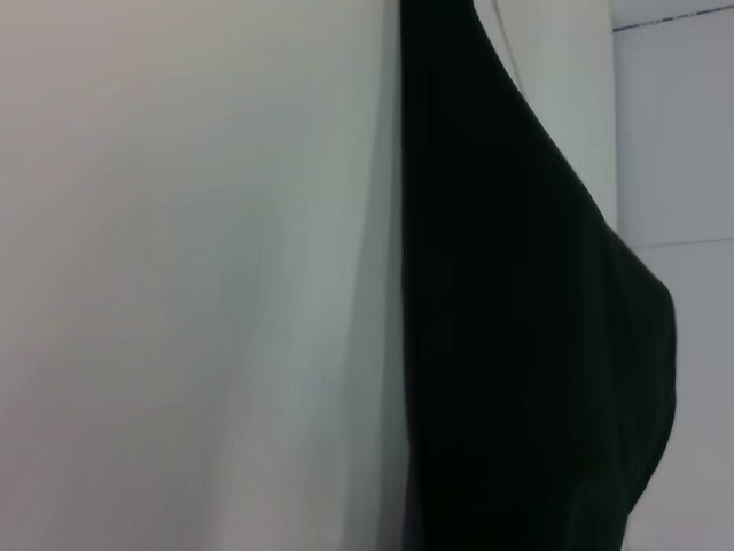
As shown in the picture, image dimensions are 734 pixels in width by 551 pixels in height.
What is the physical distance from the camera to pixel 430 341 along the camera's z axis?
248 millimetres

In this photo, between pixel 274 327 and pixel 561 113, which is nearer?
pixel 274 327

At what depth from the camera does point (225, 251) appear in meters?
0.142

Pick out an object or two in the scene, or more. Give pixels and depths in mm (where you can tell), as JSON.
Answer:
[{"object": "pale tabletop", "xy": [184, 287], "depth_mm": 130}, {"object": "shirt", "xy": [516, 346]}]

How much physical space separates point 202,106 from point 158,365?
5.2 centimetres

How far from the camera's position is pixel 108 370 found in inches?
4.41

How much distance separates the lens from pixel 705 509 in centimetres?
76.4

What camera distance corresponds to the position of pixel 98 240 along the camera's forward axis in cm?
11.2

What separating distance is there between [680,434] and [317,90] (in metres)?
0.763

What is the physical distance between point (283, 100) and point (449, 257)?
11.1 cm

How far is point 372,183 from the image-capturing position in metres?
0.213

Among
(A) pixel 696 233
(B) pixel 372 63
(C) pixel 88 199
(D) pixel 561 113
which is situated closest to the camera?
(C) pixel 88 199

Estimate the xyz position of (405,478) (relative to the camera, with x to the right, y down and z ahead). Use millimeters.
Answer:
(14, 62, 220)

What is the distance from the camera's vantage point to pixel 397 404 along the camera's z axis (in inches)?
8.53

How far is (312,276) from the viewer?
0.174 meters

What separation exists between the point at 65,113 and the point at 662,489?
826mm

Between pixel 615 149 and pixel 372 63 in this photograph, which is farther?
pixel 615 149

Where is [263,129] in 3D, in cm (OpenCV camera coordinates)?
(-2.2, -3.4, 15.9)
